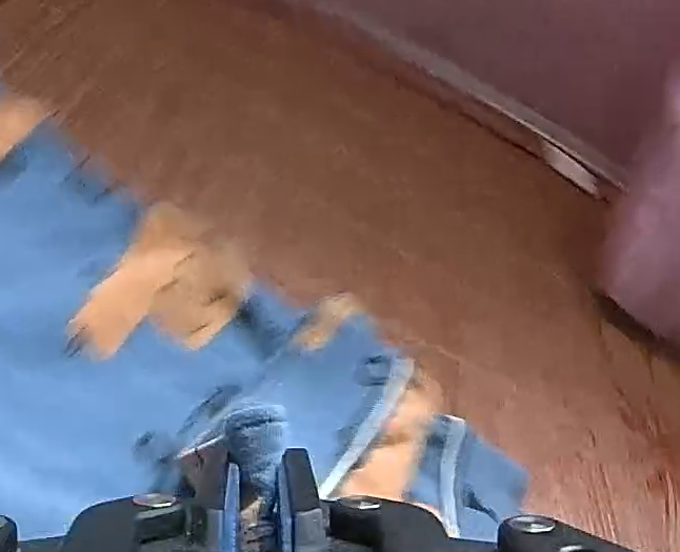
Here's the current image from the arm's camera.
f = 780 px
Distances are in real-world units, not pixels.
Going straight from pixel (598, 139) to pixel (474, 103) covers 147 mm.
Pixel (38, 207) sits 235 mm from the camera.
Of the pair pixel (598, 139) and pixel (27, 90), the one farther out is pixel (598, 139).
